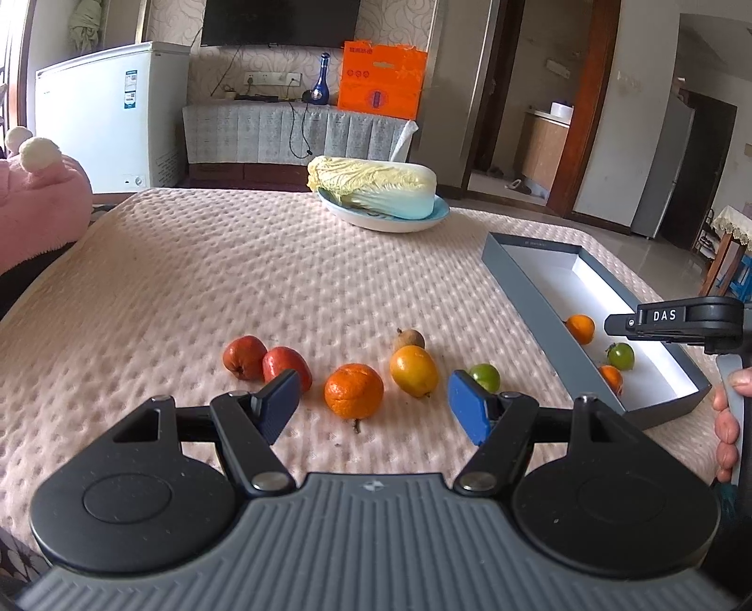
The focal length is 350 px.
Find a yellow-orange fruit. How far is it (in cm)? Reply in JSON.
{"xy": [414, 370], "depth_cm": 24.1}
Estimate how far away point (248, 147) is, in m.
1.645
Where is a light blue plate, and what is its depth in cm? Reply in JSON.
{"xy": [376, 221], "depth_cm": 45.5}
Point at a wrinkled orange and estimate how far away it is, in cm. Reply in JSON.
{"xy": [354, 390], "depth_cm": 21.4}
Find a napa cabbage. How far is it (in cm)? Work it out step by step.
Position in the image: (376, 186)
Endpoints: (308, 175), (434, 195)
Span in the image = √((434 - 308)² + (195 - 175)²) = 128 px
Physical span ≈ 19.2 cm
Distance from the camera = focal length · physical span / span in the image = 350 · 19.2 / 128 = 52.5 cm
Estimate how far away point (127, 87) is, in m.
1.130
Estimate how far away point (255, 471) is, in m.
0.061
